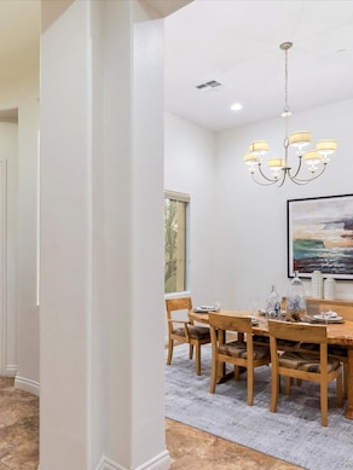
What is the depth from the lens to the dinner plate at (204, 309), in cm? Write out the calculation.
Opposite edges: (193, 308), (218, 309)
True size across the line of sight ~ 28.3 cm
Size in pixels = sqrt((218 - 193)**2 + (309 - 308)**2) = 25 px
Focal length ~ 380 px
Depth = focal length * true size / size in pixels = 380 * 28.3 / 25 = 430.2 cm
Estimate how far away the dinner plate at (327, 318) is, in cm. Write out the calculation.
Opposite edges: (311, 319), (343, 318)
True size across the line of sight ~ 29.9 cm
Size in pixels = sqrt((343 - 311)**2 + (319 - 318)**2) = 32 px
Depth = focal length * true size / size in pixels = 380 * 29.9 / 32 = 355.1 cm
